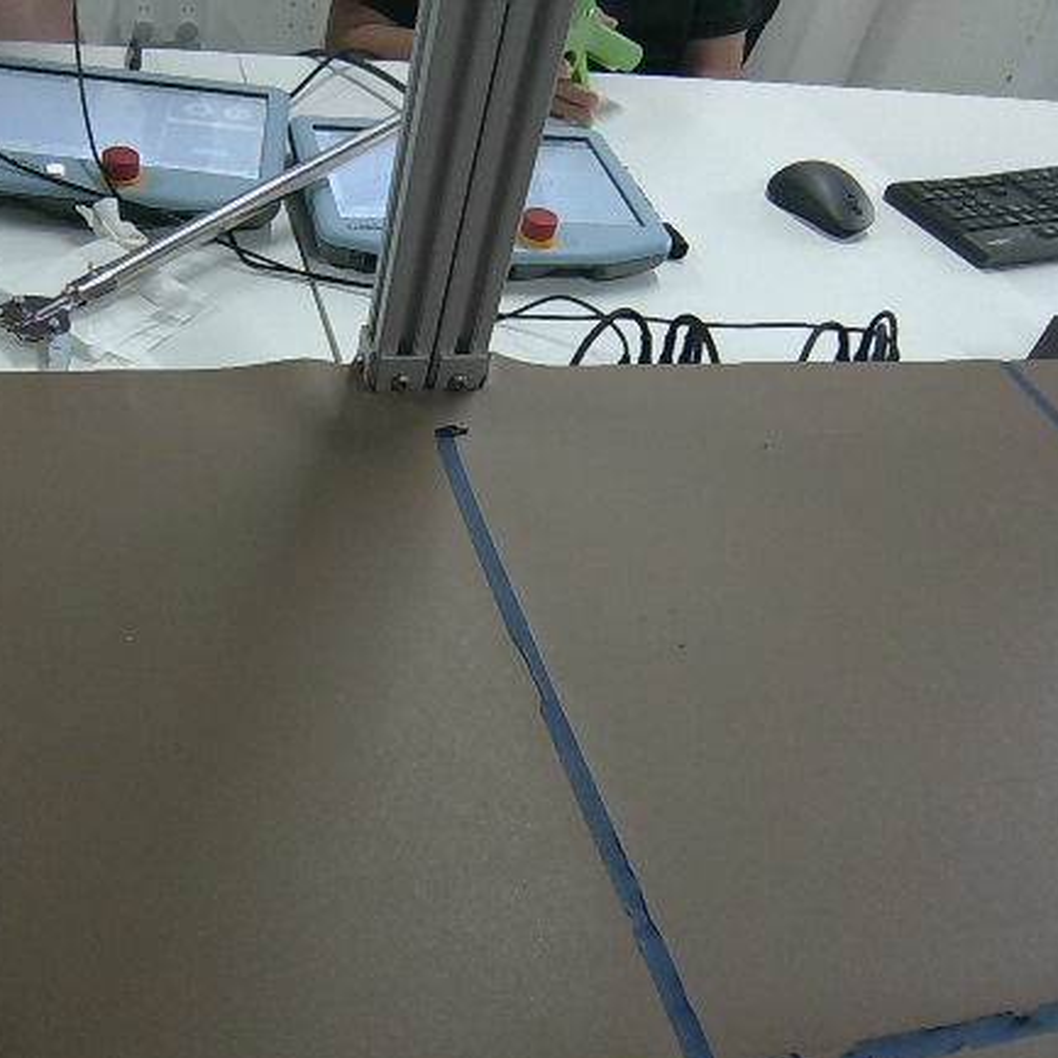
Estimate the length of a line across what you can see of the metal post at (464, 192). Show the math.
Actual span ≈ 6.4 cm
Edge pixels: (395, 179), (525, 205)
Apparent span = √((525 - 395)² + (205 - 179)²) = 133 px
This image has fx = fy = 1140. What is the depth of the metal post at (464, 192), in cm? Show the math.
Distance from the camera = focal length · actual span / apparent span = 1140 · 6.4 / 133 = 54.9 cm
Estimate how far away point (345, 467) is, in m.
0.567
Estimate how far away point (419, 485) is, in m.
0.567
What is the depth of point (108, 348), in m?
0.766
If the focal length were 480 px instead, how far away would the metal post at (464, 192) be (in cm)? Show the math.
Distance from the camera = focal length · actual span / apparent span = 480 · 6.4 / 133 = 23.1 cm
